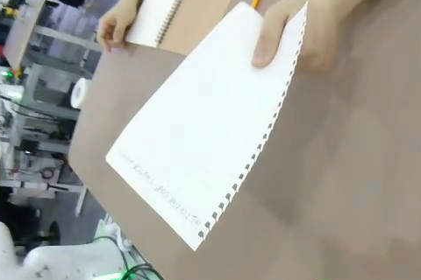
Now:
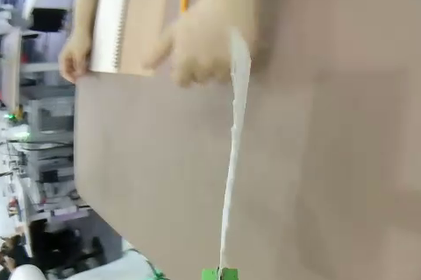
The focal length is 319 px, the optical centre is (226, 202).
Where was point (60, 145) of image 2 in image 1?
[48, 118]
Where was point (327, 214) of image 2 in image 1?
[363, 228]
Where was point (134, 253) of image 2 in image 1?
[108, 241]
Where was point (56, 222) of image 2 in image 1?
[20, 196]
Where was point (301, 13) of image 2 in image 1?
[378, 41]
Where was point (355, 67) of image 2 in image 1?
[419, 100]
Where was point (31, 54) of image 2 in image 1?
[45, 21]
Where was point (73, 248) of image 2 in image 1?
[30, 226]
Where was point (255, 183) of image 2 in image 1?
[292, 185]
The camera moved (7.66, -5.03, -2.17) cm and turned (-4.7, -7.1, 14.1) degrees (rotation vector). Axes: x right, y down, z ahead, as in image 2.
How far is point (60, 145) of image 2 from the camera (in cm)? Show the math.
In image 1: (48, 118)
Lens distortion: too large to triangulate
Depth by eye ~ 211.3 cm
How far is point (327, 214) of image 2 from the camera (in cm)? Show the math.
In image 1: (363, 228)
Lens distortion: too large to triangulate
Depth by eye ~ 31.3 cm
